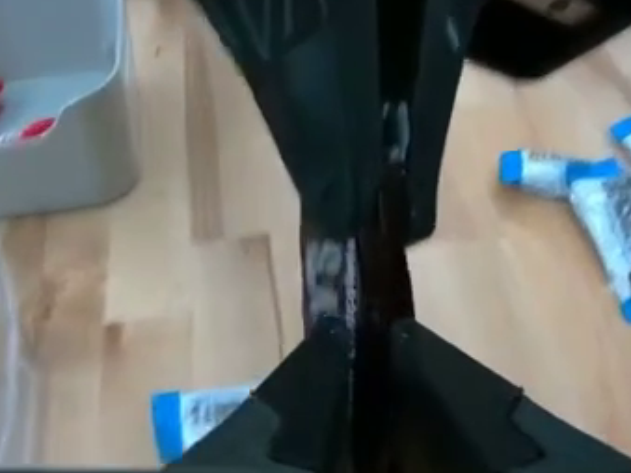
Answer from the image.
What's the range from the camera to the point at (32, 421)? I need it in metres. About 0.267 metres from the camera.
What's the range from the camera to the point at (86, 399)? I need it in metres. About 0.274 metres from the camera.
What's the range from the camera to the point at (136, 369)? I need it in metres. About 0.283 metres from the camera.
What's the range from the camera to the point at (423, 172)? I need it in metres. About 0.108 metres from the camera.
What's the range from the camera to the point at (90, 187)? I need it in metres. About 0.330 metres from the camera.
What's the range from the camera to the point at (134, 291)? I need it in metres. About 0.310 metres from the camera.
